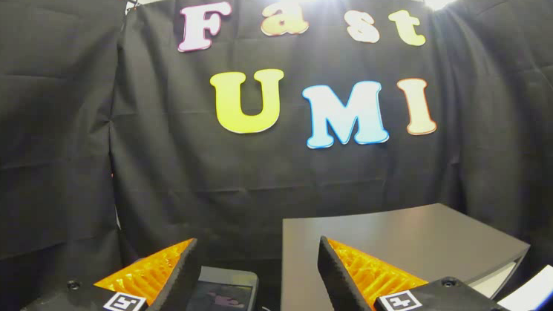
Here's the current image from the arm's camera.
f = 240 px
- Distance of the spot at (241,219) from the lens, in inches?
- Its depth is about 40.5 in.
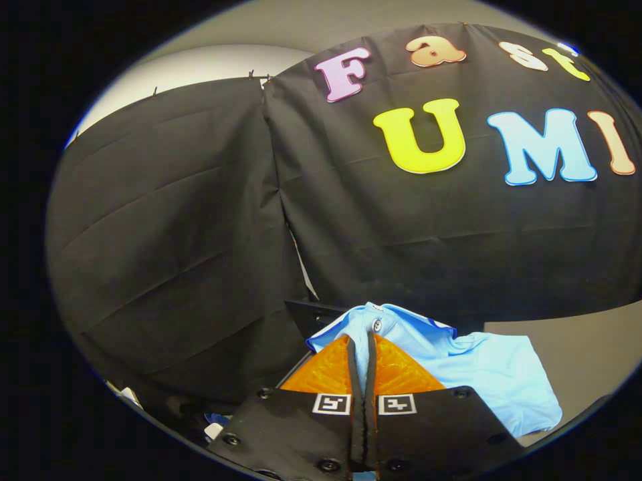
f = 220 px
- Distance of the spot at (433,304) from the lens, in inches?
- Its depth is about 32.7 in.
